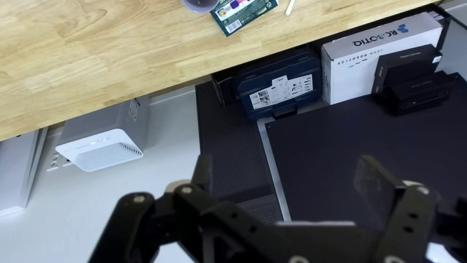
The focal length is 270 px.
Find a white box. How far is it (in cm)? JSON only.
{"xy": [351, 54], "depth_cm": 104.2}
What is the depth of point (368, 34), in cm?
106.9
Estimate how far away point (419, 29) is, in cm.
102.6
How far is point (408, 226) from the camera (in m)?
0.09
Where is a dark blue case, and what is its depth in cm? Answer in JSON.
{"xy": [297, 63], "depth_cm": 113.1}
